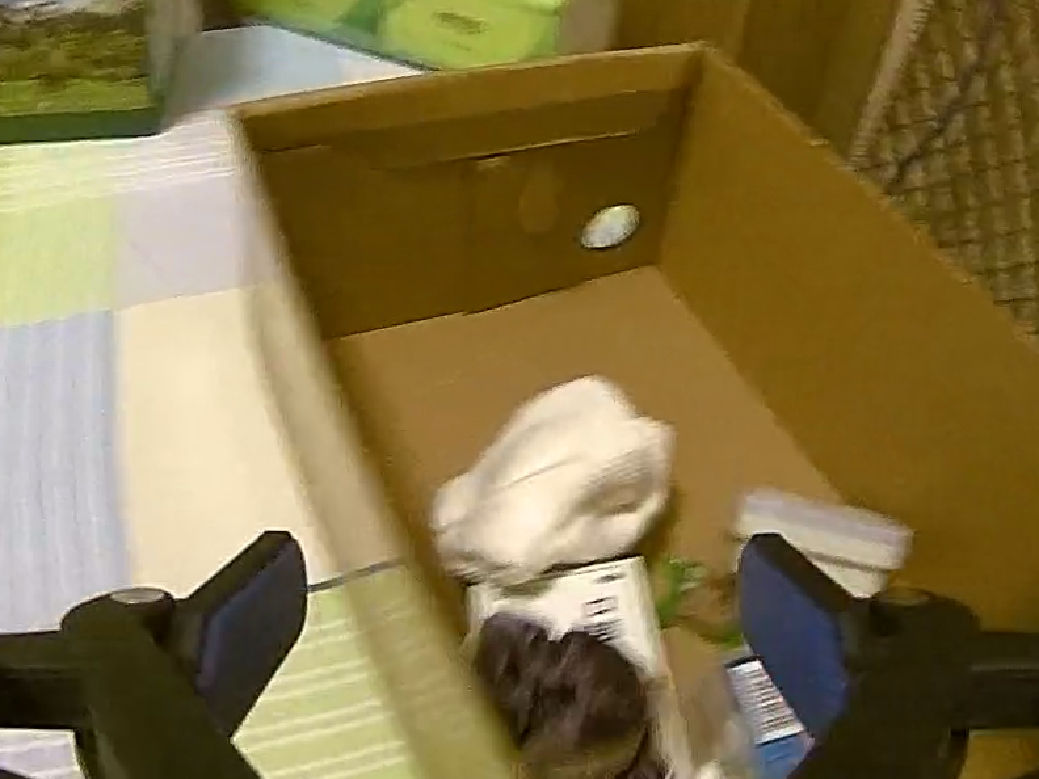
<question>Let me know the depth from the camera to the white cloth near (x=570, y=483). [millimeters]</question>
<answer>roughly 316 mm</answer>
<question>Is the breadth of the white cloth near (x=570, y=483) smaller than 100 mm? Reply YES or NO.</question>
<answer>YES</answer>
